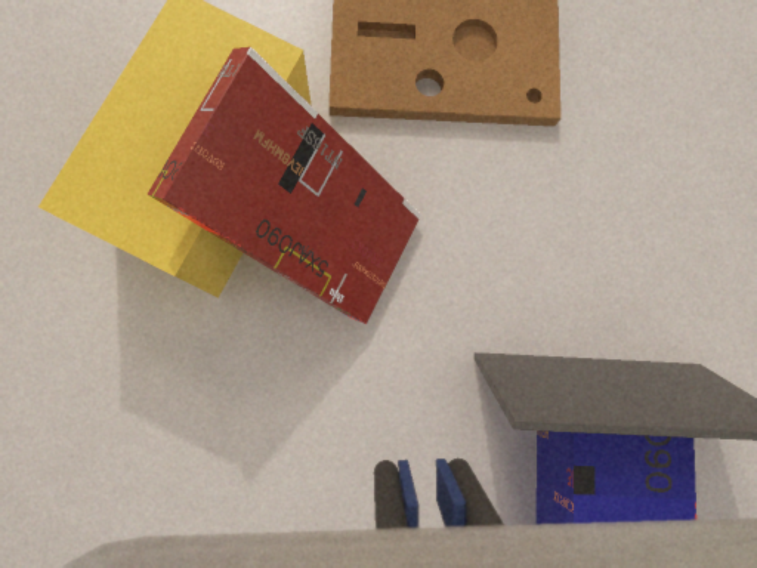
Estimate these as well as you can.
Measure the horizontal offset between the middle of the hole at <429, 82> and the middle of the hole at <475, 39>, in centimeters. 3.6
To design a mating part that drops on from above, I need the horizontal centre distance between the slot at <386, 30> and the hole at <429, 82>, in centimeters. 3.7
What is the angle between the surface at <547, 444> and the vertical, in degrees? 0
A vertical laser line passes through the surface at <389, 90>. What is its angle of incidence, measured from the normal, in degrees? 0
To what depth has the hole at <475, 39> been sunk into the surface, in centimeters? 0.6
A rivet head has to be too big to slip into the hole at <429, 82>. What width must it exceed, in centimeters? 1.5
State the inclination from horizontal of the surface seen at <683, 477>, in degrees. 0
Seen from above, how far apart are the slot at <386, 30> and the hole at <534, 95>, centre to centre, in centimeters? 8.7
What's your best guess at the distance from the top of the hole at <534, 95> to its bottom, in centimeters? 0.5
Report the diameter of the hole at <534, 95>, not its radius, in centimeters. 0.9
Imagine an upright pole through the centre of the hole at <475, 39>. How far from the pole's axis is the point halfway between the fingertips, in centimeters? 20.7
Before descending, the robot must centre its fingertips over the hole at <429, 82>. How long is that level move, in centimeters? 17.7
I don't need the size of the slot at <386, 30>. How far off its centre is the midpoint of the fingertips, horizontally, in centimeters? 20.5
